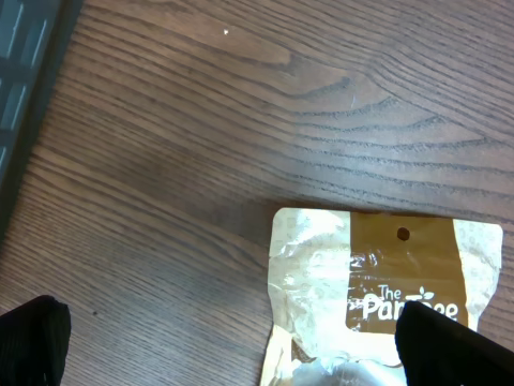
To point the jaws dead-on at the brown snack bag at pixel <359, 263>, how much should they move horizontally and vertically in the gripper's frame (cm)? right 7.3, down 4.6
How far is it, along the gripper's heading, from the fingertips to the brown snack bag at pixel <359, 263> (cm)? 8.4
